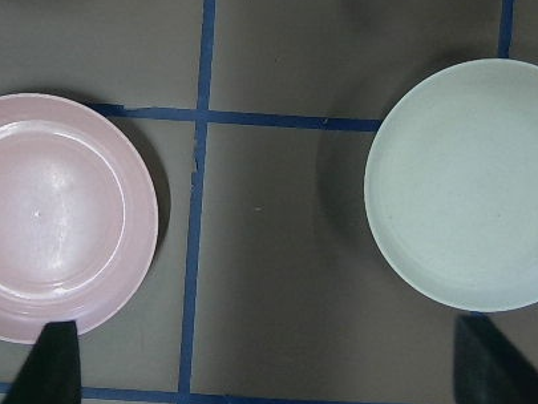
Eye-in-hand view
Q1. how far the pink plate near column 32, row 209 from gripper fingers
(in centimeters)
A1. The gap between the jaw tips and the pink plate near column 32, row 209 is about 39 cm.

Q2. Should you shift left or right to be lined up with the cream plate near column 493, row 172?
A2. From the hand's current position, the cream plate near column 493, row 172 is to the right.

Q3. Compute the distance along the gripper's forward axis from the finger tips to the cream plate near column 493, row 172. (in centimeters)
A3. Along the gripper's pointing direction, the cream plate near column 493, row 172 lies ahead of the fingertips by 34 cm.

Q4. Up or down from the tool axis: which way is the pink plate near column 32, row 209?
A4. For pointing at the pink plate near column 32, row 209, the required vertical shift in the gripper frame is down.

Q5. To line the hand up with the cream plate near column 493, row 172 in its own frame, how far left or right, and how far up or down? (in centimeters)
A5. In the tool frame, pointing the fingers straight at the cream plate near column 493, row 172 calls for a shift of 21 cm to the right and 3 cm down.

